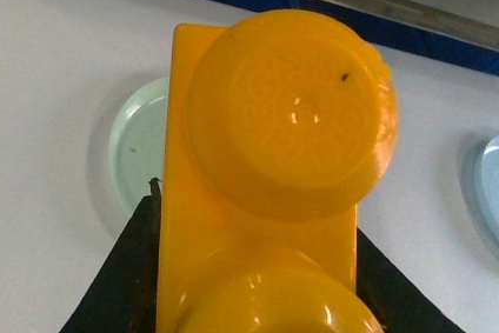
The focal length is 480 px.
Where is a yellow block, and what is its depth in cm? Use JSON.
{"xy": [281, 130], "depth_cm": 6.0}
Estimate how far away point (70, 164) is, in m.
0.400
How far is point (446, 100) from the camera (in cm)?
61.5
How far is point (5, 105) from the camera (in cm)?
40.7
